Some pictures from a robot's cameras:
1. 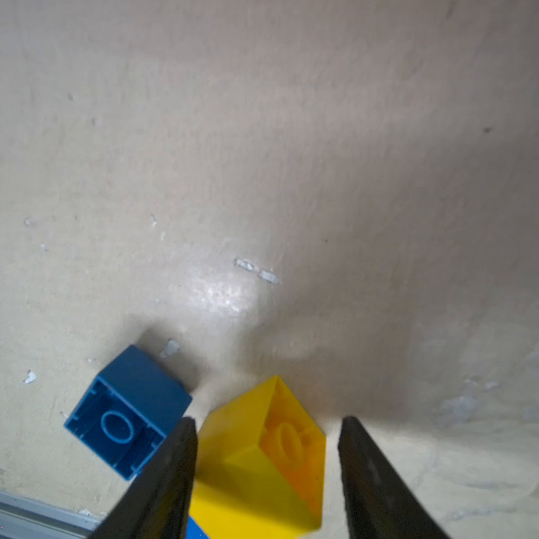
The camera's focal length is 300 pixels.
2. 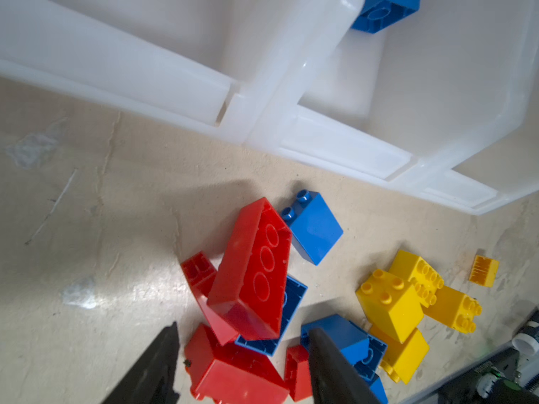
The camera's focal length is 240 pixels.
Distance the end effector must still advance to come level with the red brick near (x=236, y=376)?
Roughly 2 cm.
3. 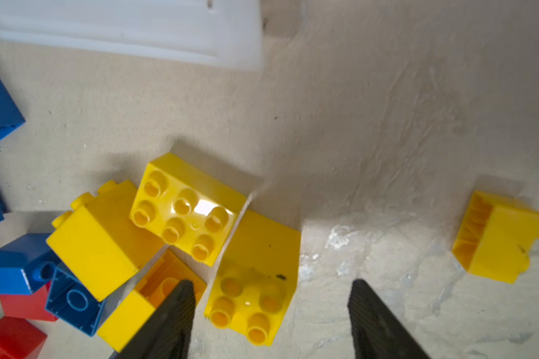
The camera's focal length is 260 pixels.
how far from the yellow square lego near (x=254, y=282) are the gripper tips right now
The yellow square lego near (x=254, y=282) is 1 cm away.
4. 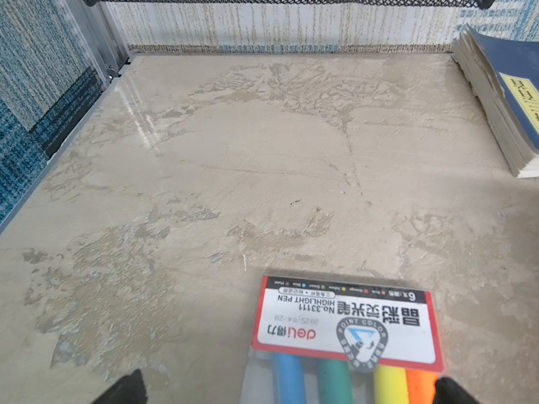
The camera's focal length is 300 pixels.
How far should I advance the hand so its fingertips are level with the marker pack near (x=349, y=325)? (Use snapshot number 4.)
Around 5 cm to go.
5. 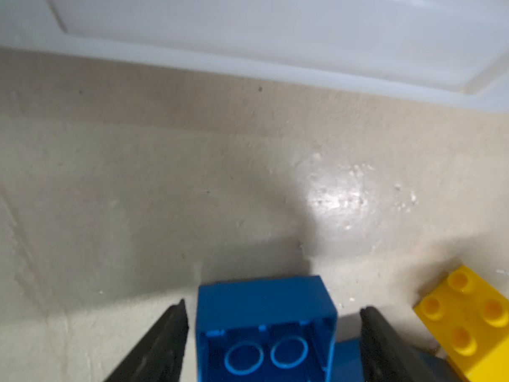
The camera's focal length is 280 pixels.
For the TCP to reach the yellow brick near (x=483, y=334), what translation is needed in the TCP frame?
Approximately 8 cm right, 2 cm down and 1 cm forward.
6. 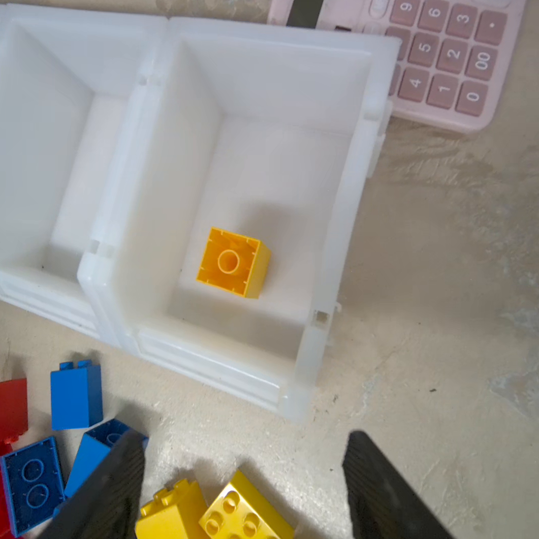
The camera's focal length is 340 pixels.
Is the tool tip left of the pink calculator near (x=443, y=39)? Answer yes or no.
Yes
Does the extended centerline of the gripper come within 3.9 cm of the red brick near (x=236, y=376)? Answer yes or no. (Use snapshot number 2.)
No
